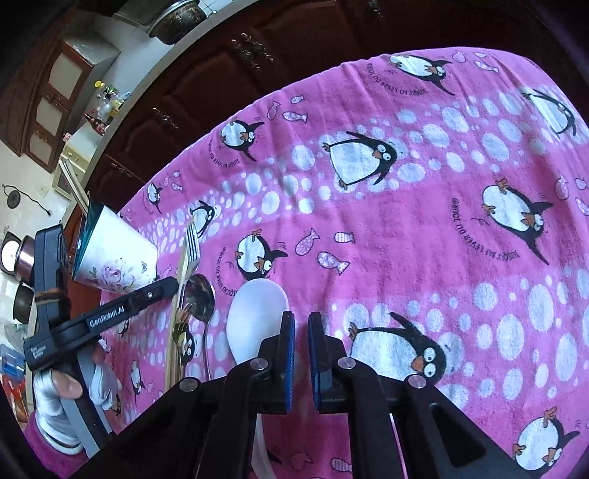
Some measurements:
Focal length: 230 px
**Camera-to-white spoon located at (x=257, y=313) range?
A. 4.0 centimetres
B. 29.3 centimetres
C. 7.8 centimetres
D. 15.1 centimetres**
D

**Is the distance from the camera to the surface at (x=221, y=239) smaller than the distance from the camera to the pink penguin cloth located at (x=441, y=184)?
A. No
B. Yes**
A

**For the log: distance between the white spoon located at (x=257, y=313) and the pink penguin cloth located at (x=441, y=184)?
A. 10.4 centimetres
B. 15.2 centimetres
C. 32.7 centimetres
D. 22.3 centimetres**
B

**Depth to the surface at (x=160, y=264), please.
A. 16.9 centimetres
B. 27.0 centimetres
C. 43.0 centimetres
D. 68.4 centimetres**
B

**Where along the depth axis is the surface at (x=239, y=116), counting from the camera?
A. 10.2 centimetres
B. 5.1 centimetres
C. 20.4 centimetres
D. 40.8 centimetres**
C

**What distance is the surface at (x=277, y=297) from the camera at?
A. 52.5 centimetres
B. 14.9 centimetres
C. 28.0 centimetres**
B

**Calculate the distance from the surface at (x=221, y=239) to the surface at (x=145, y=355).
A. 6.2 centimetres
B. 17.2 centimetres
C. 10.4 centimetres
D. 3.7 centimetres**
B

